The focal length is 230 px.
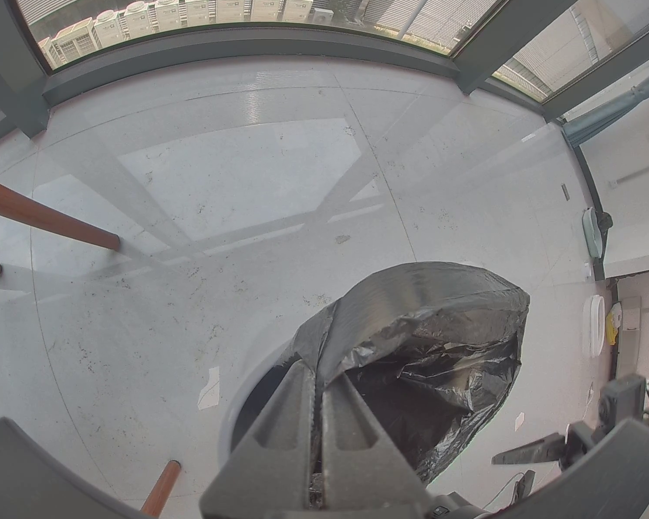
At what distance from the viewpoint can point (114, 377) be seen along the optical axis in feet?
0.901

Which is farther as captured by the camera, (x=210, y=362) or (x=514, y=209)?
(x=514, y=209)

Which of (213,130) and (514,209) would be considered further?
(514,209)

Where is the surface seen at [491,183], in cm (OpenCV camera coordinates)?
(62.6, -27.4, 71.5)

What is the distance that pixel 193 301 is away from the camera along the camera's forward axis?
34.8 centimetres

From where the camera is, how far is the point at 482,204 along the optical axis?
670mm

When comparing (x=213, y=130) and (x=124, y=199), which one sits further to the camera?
(x=213, y=130)

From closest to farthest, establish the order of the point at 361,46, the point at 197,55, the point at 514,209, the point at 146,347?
the point at 146,347
the point at 197,55
the point at 361,46
the point at 514,209

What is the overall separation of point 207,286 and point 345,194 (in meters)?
0.337

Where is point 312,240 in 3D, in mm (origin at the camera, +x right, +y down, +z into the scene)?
(-23, -38, 443)

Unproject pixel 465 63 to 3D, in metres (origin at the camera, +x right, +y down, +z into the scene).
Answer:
(0.615, -0.813, 0.671)

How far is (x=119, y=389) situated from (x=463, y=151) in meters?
1.123

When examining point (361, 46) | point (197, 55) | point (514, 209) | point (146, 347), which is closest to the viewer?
point (146, 347)

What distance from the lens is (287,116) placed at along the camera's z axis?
1.553 feet

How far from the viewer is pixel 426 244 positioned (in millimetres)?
545

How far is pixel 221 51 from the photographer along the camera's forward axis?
40.5cm

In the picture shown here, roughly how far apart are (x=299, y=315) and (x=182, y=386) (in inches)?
9.61

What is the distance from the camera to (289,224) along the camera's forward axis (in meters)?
0.431

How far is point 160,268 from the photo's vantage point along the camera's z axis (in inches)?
13.26

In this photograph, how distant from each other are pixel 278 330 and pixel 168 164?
15.25 inches

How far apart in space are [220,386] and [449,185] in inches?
29.93

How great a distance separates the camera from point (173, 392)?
30.8 cm

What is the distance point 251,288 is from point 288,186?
8.56 inches
